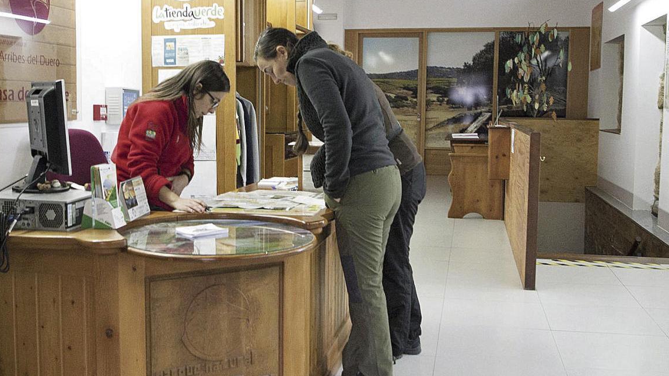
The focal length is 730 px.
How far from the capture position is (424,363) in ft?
12.3

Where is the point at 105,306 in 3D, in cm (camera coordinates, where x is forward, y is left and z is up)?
(245, 77, -40)

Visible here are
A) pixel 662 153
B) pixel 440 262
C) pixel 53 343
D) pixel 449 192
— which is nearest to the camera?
pixel 53 343

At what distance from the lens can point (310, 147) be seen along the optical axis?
12.8 feet

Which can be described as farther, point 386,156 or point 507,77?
point 507,77

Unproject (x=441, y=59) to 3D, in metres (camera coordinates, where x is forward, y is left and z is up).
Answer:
(12.93, -1.89, 2.28)

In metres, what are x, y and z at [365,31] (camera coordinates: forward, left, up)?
(13.02, -0.55, 2.80)

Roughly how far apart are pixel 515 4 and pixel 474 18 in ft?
2.34

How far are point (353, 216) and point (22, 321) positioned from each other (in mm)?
1319

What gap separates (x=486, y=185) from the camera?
814 centimetres

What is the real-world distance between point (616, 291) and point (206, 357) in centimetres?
352

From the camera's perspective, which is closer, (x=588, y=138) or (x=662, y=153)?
(x=662, y=153)

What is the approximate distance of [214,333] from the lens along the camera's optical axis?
8.58 ft

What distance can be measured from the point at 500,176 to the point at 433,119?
18.0ft

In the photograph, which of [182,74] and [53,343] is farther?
[182,74]

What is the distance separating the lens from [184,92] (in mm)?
3194

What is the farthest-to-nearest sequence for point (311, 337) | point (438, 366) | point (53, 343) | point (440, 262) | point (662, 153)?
point (662, 153) → point (440, 262) → point (438, 366) → point (311, 337) → point (53, 343)

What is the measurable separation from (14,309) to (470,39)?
11.2 metres

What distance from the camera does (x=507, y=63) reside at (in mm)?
11285

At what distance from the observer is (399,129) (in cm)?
352

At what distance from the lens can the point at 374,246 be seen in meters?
3.08

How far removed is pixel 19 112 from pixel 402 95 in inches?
375

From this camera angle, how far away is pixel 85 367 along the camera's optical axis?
252 centimetres
